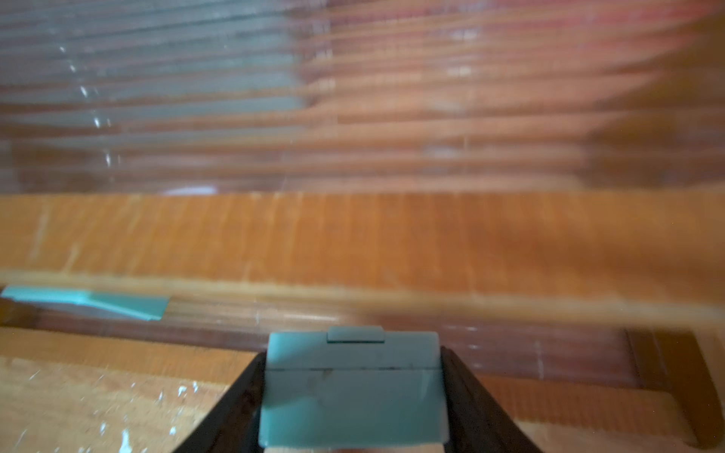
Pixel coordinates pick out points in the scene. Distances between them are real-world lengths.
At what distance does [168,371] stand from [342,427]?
0.530 feet

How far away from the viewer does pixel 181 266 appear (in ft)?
0.16

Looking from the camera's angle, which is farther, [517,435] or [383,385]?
[383,385]

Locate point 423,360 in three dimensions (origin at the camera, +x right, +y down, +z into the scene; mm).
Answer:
(23, 43, 84)

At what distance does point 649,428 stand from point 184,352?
0.28 meters

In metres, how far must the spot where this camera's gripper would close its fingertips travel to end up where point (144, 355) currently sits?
0.18

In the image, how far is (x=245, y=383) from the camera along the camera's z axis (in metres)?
0.08

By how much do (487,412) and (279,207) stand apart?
0.234ft

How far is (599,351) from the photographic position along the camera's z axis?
0.17 m

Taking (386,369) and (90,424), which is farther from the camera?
(90,424)

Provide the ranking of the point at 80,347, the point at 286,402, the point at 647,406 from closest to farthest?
1. the point at 286,402
2. the point at 647,406
3. the point at 80,347

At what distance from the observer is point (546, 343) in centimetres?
17.0

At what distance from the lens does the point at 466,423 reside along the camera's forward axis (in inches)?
2.92

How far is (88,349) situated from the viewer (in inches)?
7.44

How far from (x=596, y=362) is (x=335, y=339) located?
185 mm

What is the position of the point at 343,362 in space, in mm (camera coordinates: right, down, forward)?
(-4, 44, 84)

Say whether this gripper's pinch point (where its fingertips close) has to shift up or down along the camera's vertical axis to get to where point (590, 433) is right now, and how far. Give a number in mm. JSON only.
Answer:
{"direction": "down", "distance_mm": 68}

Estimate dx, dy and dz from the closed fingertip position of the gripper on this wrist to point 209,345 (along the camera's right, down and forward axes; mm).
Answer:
(-116, 42, 106)

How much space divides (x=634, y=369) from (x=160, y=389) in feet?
1.07

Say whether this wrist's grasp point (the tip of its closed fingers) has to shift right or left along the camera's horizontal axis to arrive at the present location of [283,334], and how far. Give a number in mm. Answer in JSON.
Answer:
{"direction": "left", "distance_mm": 25}

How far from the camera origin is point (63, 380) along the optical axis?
20.6cm

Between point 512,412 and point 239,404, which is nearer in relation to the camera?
point 239,404

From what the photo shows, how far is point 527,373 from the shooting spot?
0.17 meters

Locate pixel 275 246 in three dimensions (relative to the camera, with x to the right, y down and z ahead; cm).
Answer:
(-1.5, 0.4, 4.7)

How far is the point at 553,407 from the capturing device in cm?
13.9

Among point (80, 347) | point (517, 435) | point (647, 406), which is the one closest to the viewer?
point (517, 435)

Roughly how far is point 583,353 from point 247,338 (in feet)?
0.78
